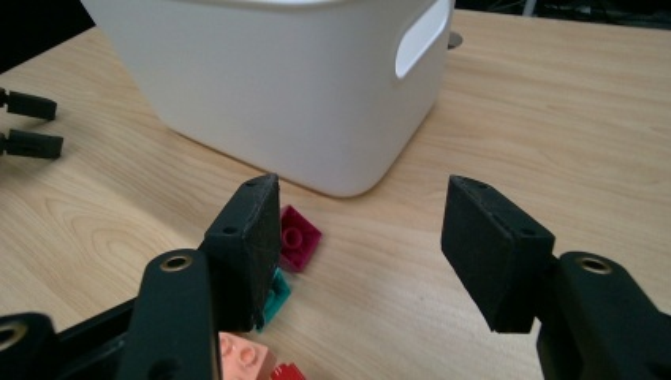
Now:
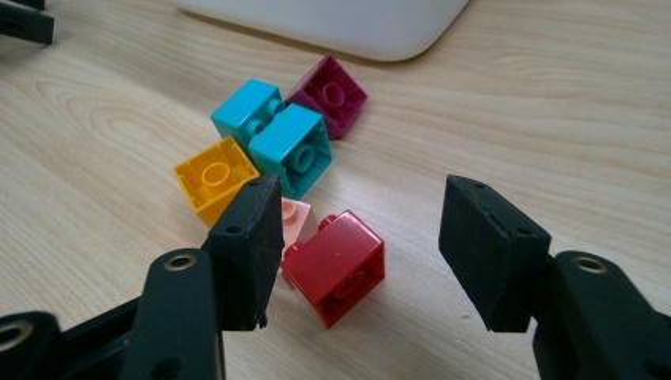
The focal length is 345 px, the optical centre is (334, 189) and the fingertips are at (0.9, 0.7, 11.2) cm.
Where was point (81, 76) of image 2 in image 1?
[85, 194]
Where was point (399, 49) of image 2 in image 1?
[353, 183]
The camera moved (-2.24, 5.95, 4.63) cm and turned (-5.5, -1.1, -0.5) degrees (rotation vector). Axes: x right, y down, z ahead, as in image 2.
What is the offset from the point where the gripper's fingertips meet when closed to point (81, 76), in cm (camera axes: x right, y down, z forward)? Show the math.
In image 1: (85, 194)
Lens distortion: small
Without the rotation = (85, 194) rotated by (5.5, 1.1, 0.5) degrees = (94, 159)
Disparity in y = 159 - 76 = 83 px
Pixels from centre = 159 - 189 = -30 px
Depth = (focal length · move down - pixels from centre · move ahead) / disparity = (345 · 5.95 - (-30) · 4.63) / 83 = (2052.75 - (-138.9)) / 83 = 2191.65 / 83 = 26.4 cm
Right of the camera ≈ -19.6 cm
Down from the camera ≈ -8.7 cm
From the fingertips = (right, down, depth) - fingertips = (-19.6, -8.7, 26.4) - (0.9, 0.7, 11.2) = (-20.5, -9.4, 15.2) cm
Between the fingers? no
